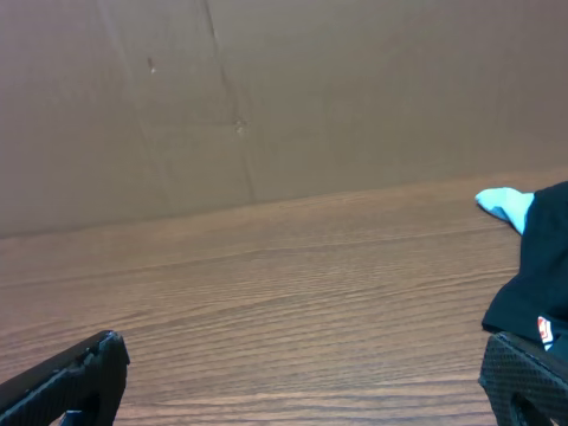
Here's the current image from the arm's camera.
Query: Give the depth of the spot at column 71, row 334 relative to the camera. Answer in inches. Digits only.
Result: 16.7
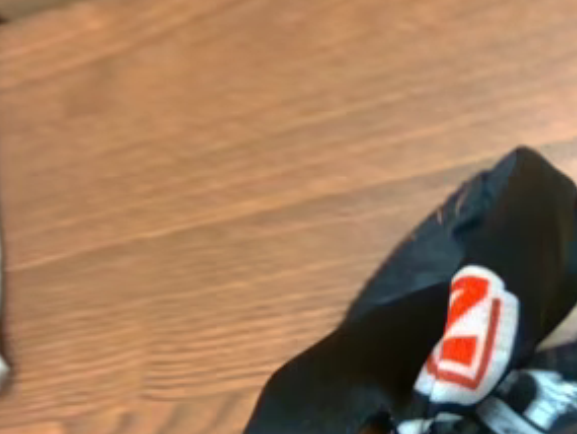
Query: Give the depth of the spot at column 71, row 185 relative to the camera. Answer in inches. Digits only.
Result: 16.2
